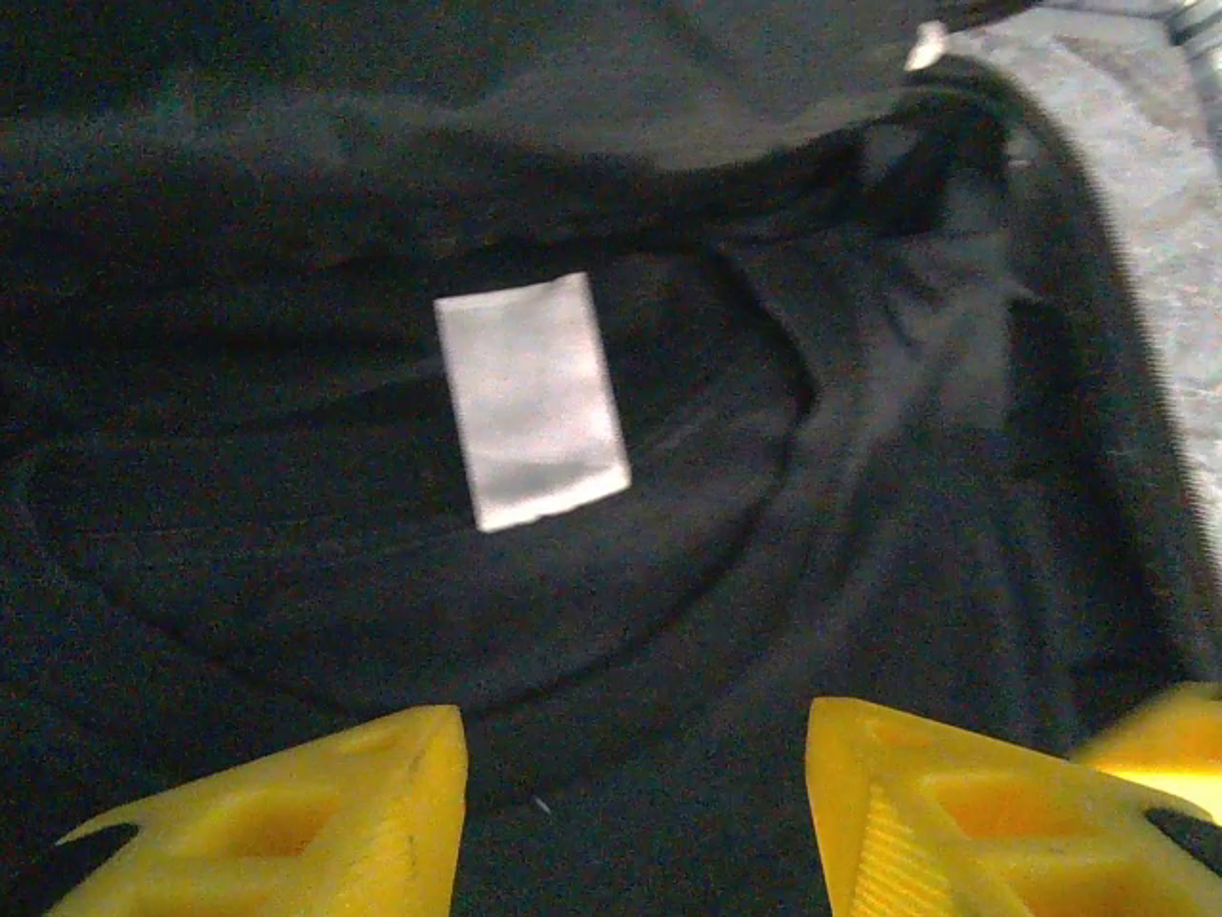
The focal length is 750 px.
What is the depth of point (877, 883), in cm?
6.9
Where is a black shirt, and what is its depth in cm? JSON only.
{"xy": [821, 574], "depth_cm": 18.7}
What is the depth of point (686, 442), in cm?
16.8
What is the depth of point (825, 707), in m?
0.084
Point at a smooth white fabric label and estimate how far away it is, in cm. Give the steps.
Location: (531, 398)
Opposite edges: (511, 288), (556, 513)
Size in pixels = √((556 − 511)² + (513 − 288)²) = 229 px
True size ≈ 4.7 cm
Distance = focal length × true size / size in pixels = 750 × 4.7 / 229 = 15.4 cm
